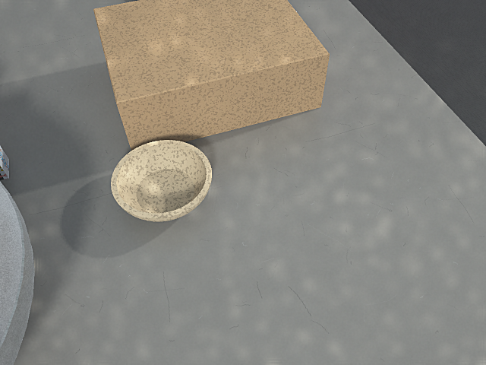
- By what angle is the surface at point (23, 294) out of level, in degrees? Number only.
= 89
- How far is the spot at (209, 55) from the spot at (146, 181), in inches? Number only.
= 4.1
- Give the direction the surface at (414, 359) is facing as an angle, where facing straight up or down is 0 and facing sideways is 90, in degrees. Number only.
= 0
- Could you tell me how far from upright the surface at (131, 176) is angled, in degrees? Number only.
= 37
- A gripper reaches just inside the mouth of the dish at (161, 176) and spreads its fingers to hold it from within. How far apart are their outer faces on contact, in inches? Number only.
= 2.4
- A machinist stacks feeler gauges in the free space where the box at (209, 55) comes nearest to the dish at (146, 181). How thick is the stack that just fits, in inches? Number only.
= 0.4
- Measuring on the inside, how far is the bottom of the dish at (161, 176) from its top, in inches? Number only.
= 0.6
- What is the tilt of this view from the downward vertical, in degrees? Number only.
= 38
